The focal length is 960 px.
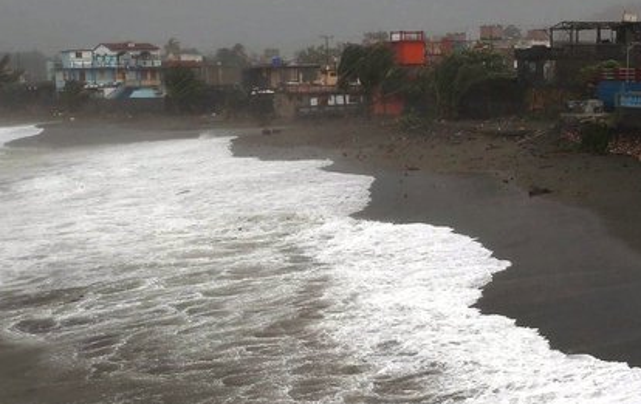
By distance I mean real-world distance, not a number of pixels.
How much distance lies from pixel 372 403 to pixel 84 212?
19913mm

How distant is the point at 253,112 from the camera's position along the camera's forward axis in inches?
2961

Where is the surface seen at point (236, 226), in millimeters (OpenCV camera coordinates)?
(-2118, 652, 25078)

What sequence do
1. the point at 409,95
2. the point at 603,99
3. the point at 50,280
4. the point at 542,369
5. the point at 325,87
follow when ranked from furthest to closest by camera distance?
the point at 325,87 > the point at 409,95 > the point at 603,99 > the point at 50,280 > the point at 542,369

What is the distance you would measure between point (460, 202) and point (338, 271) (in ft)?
27.5

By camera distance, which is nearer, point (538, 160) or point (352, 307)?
point (352, 307)

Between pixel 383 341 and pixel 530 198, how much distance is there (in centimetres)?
1249

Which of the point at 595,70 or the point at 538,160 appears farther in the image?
the point at 595,70

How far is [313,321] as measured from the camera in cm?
1507

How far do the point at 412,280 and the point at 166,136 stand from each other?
159 ft

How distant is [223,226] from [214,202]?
5.30m

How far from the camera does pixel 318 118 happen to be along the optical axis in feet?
219

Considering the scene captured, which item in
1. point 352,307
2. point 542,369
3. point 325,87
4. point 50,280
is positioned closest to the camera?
point 542,369

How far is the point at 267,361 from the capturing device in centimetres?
1314

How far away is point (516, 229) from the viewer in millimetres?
21404

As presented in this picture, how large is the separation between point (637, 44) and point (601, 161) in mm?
21479

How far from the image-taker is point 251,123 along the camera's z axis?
72.3m

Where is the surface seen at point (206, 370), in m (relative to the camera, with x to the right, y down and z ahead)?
(-1.49, 2.24, 12.89)

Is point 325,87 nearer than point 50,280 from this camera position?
No

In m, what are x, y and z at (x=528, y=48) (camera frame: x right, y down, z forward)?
(11.29, -8.29, 51.88)

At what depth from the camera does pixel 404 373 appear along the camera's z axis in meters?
12.3

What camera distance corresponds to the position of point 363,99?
6636 centimetres

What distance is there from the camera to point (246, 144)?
53220 mm
